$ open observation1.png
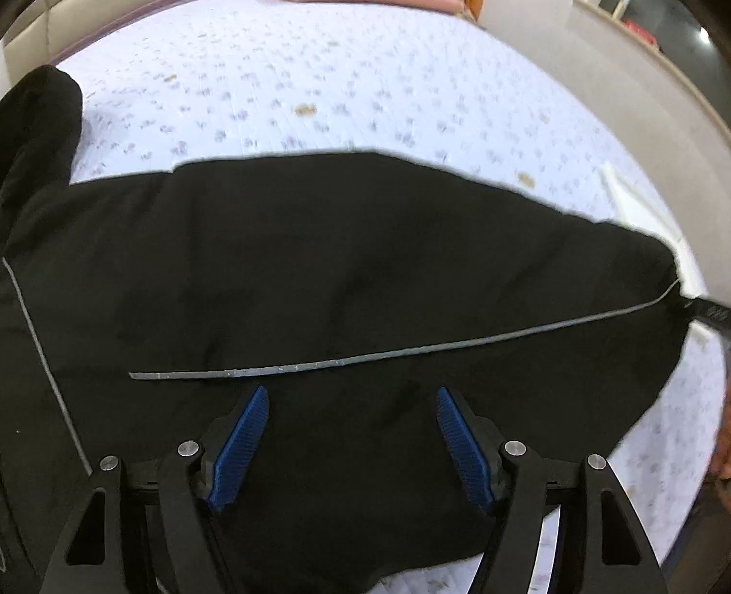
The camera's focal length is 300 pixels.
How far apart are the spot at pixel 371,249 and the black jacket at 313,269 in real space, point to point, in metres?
approximately 0.033m
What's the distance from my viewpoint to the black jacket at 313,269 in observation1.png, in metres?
approximately 0.149m
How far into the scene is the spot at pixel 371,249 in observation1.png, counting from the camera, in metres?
approximately 0.158m
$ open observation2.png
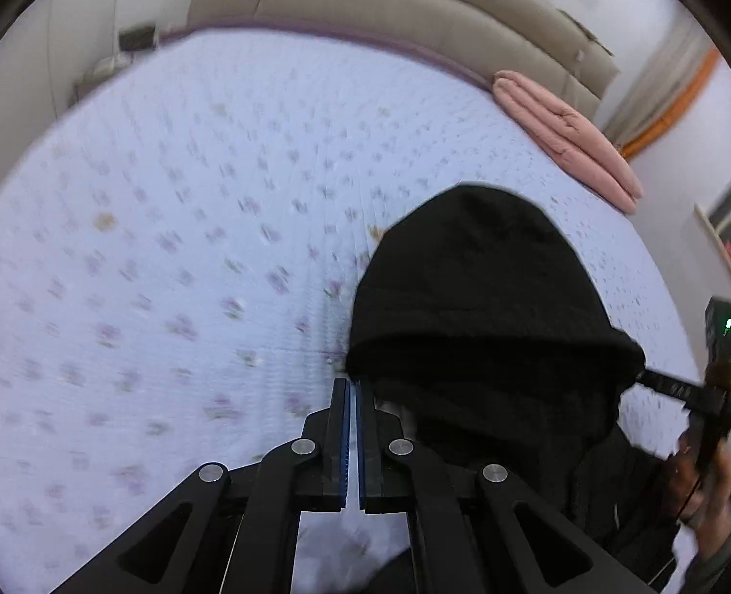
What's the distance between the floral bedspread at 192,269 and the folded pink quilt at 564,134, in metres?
approximately 0.967m
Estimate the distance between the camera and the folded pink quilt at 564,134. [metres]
approximately 0.642m
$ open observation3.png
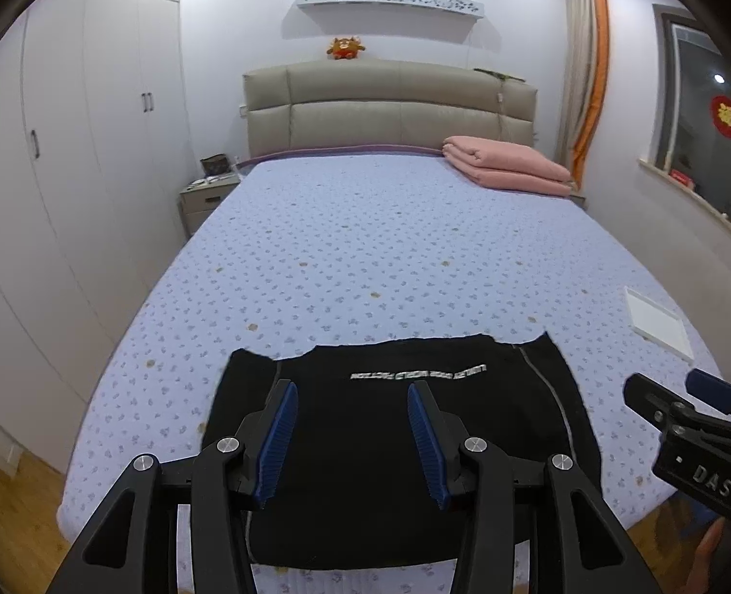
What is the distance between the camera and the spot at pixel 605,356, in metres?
approximately 0.504m
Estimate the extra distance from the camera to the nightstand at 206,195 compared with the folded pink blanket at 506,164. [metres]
approximately 0.471m
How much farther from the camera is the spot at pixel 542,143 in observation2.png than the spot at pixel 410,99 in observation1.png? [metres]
0.452m
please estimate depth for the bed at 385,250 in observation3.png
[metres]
approximately 0.785m
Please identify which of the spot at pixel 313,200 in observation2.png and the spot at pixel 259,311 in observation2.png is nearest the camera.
the spot at pixel 259,311 in observation2.png
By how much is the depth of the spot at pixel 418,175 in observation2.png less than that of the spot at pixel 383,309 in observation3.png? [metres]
0.298m
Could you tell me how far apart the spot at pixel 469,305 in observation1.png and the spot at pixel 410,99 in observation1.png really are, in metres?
approximately 0.242m
